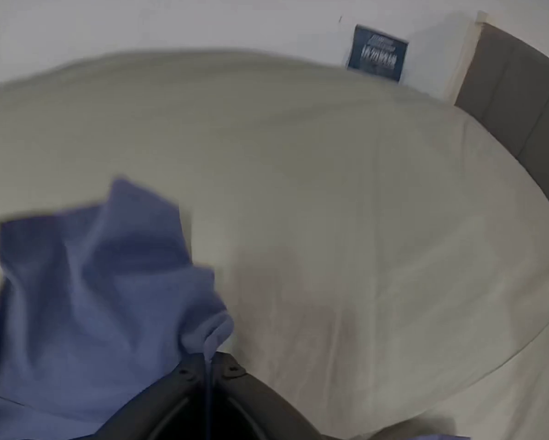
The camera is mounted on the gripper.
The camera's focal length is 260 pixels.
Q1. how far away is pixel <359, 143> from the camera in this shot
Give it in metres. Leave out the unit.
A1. 0.309

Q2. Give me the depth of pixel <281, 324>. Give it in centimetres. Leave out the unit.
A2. 15.3

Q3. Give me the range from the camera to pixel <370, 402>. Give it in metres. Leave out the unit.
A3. 0.132

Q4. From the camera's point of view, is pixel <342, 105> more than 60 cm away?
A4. No

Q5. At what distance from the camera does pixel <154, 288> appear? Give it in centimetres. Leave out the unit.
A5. 13.4

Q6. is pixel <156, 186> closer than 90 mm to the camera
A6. No

